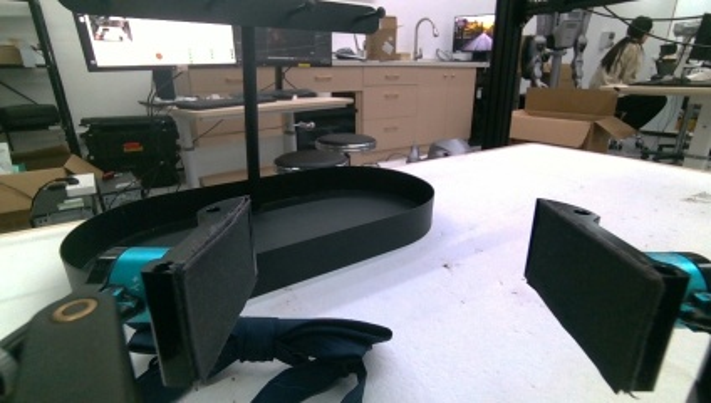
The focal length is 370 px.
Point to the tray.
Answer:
(336, 222)

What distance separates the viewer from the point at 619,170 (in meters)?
0.518

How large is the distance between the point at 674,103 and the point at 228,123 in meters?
3.700

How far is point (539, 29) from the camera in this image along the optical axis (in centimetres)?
347.5

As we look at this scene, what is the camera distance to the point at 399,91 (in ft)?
10.566

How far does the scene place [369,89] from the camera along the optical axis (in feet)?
9.877

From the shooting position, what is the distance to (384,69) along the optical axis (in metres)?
3.047

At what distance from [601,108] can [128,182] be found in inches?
96.12

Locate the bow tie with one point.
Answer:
(302, 348)

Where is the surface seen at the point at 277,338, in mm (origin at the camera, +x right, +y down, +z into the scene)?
(-35, 61, 162)

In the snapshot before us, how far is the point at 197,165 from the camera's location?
179.0 centimetres

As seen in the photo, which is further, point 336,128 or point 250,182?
point 336,128

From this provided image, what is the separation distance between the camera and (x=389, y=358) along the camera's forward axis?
18.1 centimetres

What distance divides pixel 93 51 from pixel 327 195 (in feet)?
4.610

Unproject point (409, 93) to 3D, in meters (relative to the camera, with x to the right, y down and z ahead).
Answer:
(0.491, -0.983, 3.305)

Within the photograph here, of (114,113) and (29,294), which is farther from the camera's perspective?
(114,113)

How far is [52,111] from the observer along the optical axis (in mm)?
2259

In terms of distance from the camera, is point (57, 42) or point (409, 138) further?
point (409, 138)

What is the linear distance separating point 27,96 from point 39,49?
31.1 centimetres
